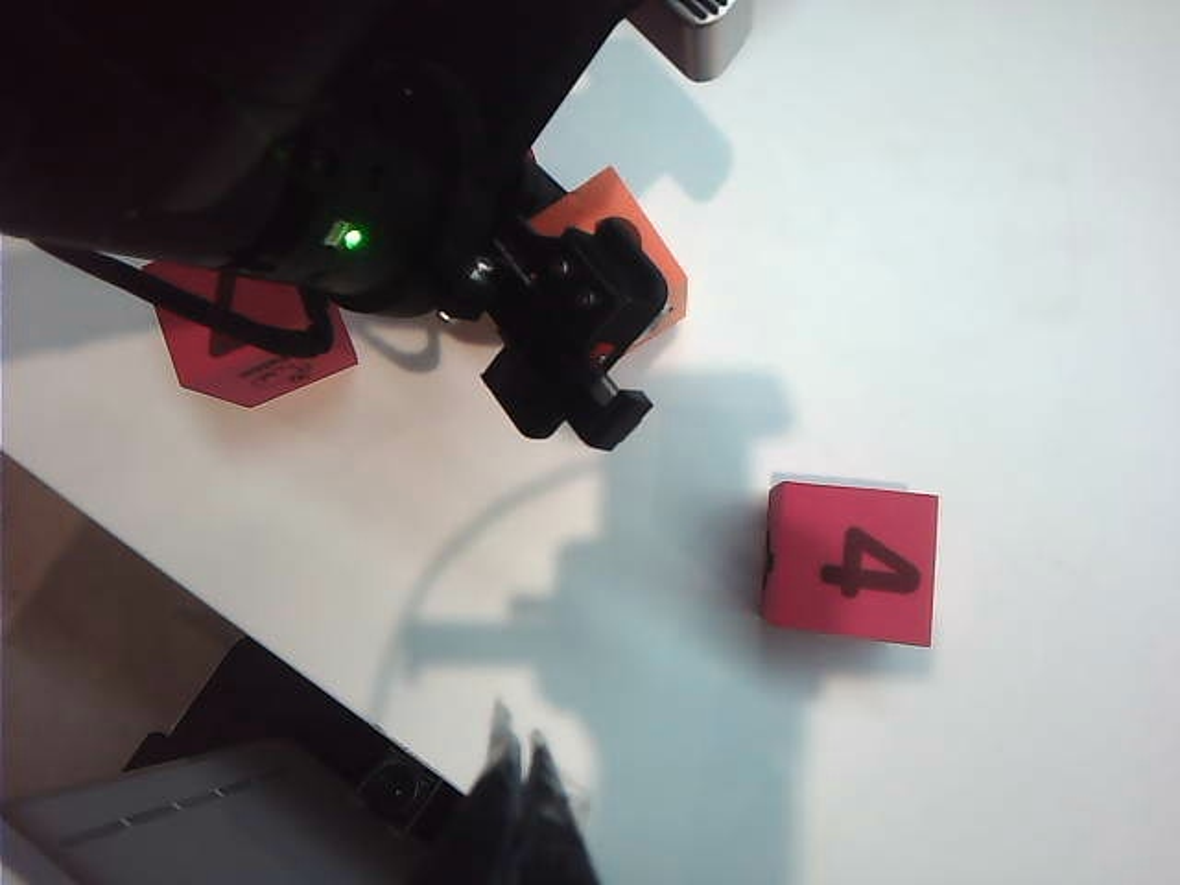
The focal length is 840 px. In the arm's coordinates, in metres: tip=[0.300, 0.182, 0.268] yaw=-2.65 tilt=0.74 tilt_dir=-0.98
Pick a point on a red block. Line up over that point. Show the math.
Red block: at (850, 552)
Spot straight below the gripper: (637, 644)
Gap right in the picture ≈ 0.074 m
Gap up in the picture ≈ 0.034 m
Picture right, in the arm's axes = (cos(yaw), sin(yaw)) = (cos(-2.65), sin(-2.65)) = (-0.882, -0.472)
Picture up, in the arm's axes = (-sin(yaw), cos(yaw)) = (0.472, -0.882)
Move = gap right × picture right + gap up × picture up = 0.074 × (-0.882, -0.472) + 0.034 × (0.472, -0.882) = (-0.049, -0.065) m
New position = tip + move = (0.300, 0.182) + (-0.049, -0.065) = (0.251, 0.117) m
Distance to move = √((-0.049)² + (-0.065)²) = 0.081 m
Lined up before moving (within 0.02 m)? 0.081 ≥ 0.02, so no
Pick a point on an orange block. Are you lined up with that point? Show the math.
Orange block: at (603, 198)
Spot straight below the gripper: (637, 644)
Gap right in the picture ≈ -0.010 m
Gap up in the picture ≈ 0.160 m
Picture right, in the arm's axes = (cos(yaw), sin(yaw)) = (cos(-2.65), sin(-2.65)) = (-0.882, -0.472)
Picture up, in the arm's axes = (-sin(yaw), cos(yaw)) = (0.472, -0.882)
Move = gap right × picture right + gap up × picture up = -0.010 × (-0.882, -0.472) + 0.160 × (0.472, -0.882) = (0.084, -0.136) m
New position = tip + move = (0.300, 0.182) + (0.084, -0.136) = (0.384, 0.046) m
Distance to move = √(0.084² + (-0.136)²) = 0.160 m
Lined up (within 0.02 m)? 0.160 ≥ 0.02, so no
